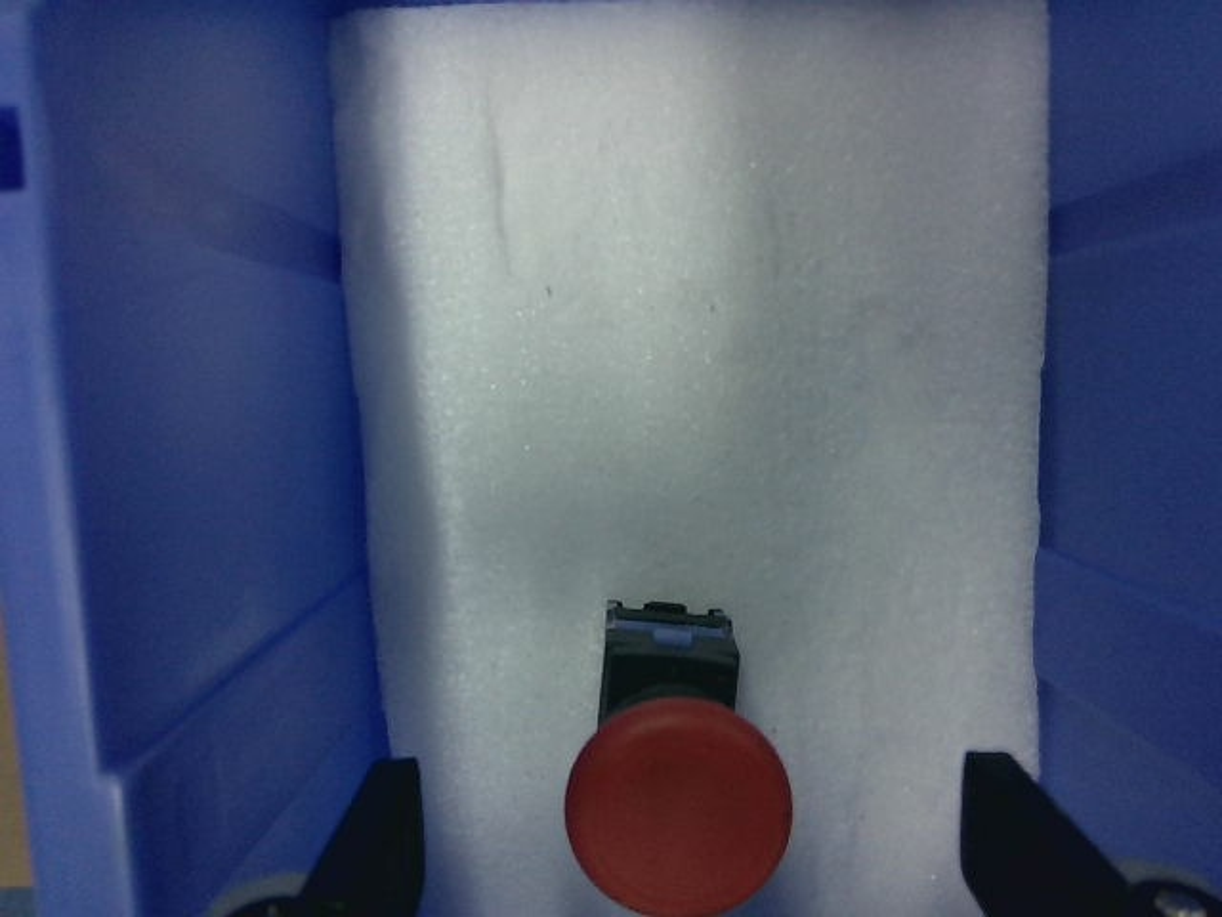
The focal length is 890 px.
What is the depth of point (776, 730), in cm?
24.6
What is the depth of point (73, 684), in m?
0.130
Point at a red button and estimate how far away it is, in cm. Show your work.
Location: (676, 803)
Endpoints: (566, 807), (791, 807)
Apparent span = 791 - 566 = 225 px
Real span: about 4.3 cm
Distance = focal length * real span / apparent span = 890 * 4.3 / 225 = 17.0 cm
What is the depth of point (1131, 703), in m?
0.196
